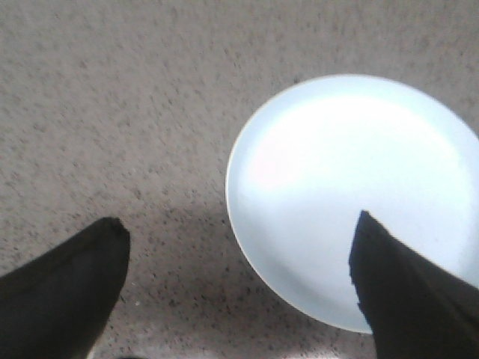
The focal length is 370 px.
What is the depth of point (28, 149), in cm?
28.1
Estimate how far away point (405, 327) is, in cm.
8.4
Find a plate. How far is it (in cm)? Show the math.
Location: (341, 145)
Edges: (352, 75), (352, 330)
Apparent size = 330 - 75 = 255 px
Actual size ≈ 18.1 cm
Distance = focal length · actual size / apparent size = 370 · 18.1 / 255 = 26.3 cm
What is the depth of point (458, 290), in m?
0.073
